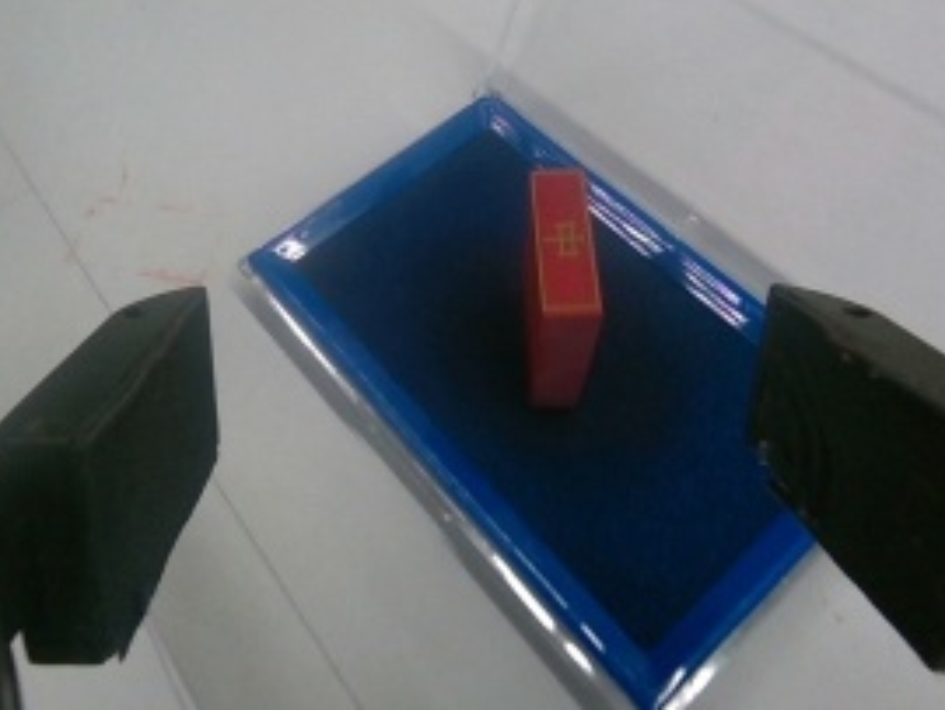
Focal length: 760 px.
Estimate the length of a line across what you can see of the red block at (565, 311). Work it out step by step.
Actual size ~ 5.0 cm
Edges: (565, 169), (565, 407)
Size in pixels = 407 - 169 = 238 px
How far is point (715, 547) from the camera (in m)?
0.15
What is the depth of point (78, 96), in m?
0.25
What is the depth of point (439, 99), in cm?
23.6
